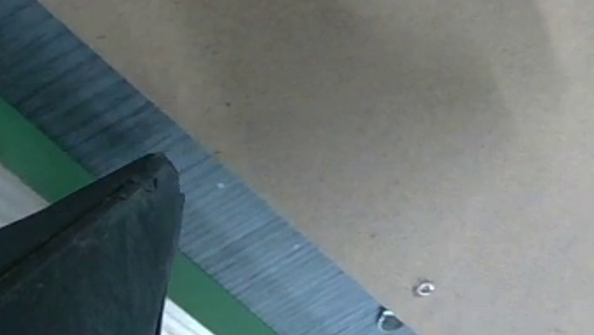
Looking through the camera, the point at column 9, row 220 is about 14.4 cm away.
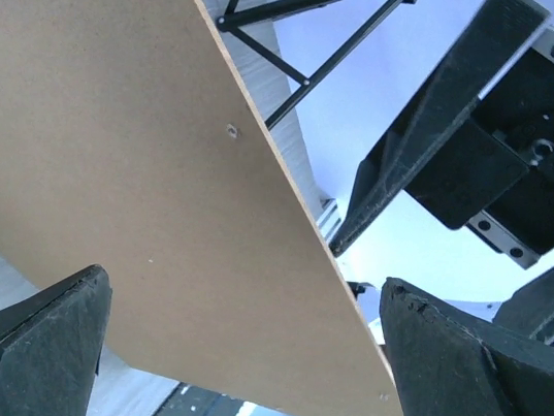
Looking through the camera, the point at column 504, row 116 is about 20.7 cm away.
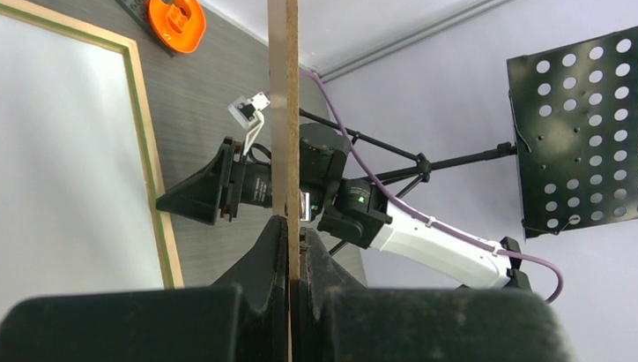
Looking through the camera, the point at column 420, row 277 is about 102.9 cm away.
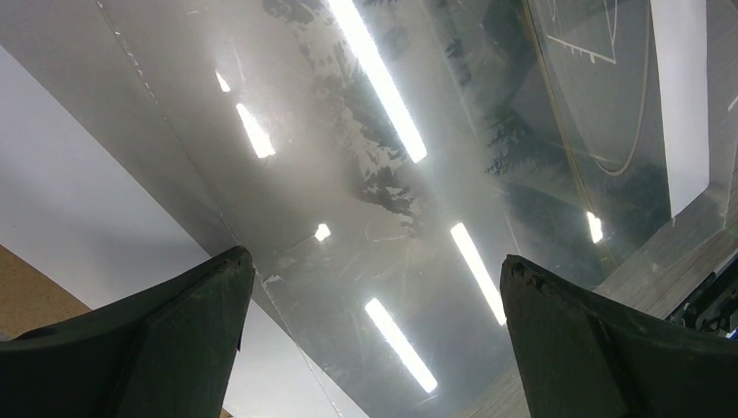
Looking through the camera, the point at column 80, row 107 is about 11.8 cm away.
